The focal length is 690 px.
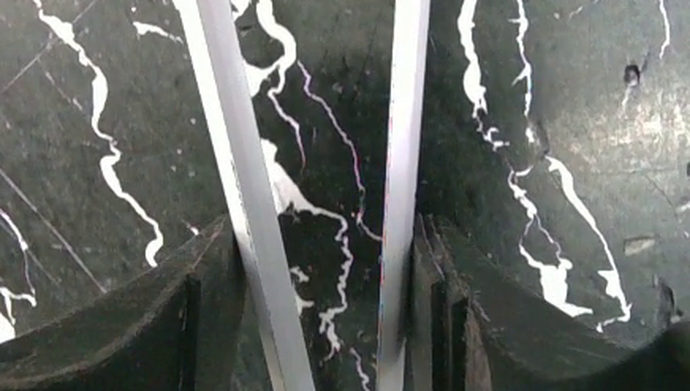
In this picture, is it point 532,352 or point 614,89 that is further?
point 614,89

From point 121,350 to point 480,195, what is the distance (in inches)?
3.81

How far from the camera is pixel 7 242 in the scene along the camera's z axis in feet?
0.60

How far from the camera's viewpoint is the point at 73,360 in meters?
0.07

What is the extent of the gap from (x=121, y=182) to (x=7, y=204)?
0.03 m

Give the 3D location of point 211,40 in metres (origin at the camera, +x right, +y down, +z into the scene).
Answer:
(-0.027, -0.031, 0.137)

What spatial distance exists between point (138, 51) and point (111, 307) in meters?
0.08

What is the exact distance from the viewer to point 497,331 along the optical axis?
0.08m

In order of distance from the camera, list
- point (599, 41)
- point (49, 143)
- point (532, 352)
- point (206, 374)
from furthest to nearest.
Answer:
point (49, 143) → point (599, 41) → point (206, 374) → point (532, 352)

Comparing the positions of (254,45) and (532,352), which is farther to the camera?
(254,45)

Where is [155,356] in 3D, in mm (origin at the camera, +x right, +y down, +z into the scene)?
(-24, 20, 88)

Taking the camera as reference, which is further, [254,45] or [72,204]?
[72,204]

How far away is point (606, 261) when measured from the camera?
15.5 centimetres

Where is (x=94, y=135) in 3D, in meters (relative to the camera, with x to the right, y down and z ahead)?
(-0.060, -0.015, 0.166)

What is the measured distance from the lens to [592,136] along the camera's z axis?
5.71 inches

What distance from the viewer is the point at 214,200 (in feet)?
0.55

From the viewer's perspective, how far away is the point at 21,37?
16.0cm

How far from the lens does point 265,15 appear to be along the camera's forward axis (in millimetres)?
148

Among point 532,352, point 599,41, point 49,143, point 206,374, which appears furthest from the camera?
point 49,143

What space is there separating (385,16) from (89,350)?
0.09m

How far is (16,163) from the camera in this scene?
0.567ft

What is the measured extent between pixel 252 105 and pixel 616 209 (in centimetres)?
8.3
